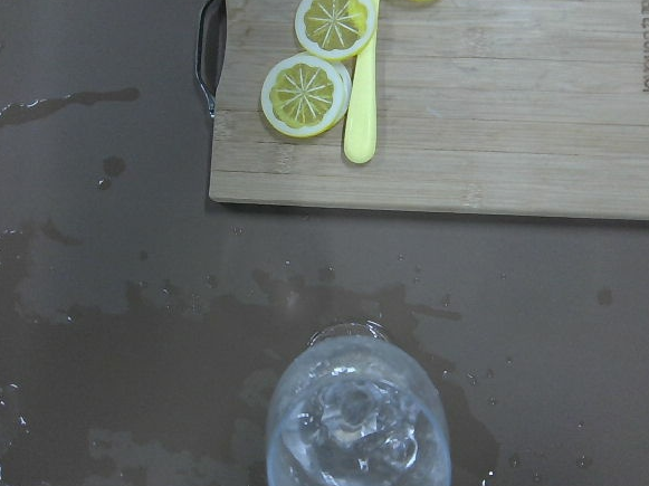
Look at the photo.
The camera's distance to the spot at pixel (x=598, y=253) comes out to 37.0 cm.
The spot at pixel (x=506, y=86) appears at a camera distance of 36.7 cm.
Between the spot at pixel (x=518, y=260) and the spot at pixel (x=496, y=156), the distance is 7.6 cm.
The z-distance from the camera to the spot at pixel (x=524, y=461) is 36.1 cm.
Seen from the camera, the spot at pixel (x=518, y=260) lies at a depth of 37.2 cm.
